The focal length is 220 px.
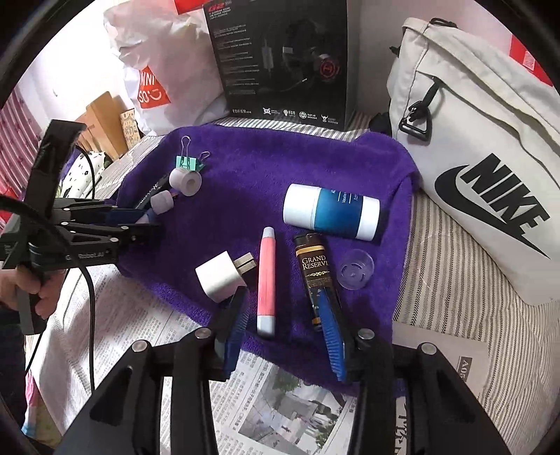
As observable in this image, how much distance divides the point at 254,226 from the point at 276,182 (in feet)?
0.196

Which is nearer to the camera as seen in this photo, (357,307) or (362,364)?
(362,364)

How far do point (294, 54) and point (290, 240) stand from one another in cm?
24.5

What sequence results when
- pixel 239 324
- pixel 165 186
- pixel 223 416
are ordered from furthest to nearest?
pixel 165 186 > pixel 223 416 > pixel 239 324

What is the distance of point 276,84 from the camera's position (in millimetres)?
258

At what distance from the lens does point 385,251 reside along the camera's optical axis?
148mm

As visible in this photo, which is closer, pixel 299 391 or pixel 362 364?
pixel 362 364

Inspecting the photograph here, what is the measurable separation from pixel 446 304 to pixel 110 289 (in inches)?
13.42

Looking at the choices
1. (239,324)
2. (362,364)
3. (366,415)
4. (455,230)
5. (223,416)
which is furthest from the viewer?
(455,230)

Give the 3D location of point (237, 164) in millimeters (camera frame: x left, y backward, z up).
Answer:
(59, -253, 92)

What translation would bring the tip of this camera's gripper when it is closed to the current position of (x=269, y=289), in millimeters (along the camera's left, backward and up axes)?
(12, -19, 1)

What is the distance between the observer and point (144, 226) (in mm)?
175

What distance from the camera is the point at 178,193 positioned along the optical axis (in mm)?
236

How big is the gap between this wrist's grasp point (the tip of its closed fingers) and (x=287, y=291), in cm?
3.3

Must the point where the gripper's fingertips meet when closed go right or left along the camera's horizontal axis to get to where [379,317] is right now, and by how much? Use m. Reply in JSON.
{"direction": "right", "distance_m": 0.056}

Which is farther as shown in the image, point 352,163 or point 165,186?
point 165,186

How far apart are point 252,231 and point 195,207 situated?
0.079m

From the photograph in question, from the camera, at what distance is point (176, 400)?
43mm

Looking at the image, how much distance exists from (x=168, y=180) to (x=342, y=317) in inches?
10.25

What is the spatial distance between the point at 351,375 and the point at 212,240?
0.168 meters

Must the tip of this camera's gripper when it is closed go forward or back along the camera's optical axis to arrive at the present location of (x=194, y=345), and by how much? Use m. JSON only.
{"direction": "back", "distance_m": 0.061}

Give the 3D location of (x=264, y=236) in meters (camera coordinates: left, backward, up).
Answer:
(0.017, -0.176, 0.001)

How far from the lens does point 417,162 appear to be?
179mm

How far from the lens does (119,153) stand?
652 mm

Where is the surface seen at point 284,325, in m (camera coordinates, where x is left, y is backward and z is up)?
(0.001, -0.148, -0.063)

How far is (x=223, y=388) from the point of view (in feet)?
0.419

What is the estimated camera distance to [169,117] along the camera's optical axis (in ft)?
0.987
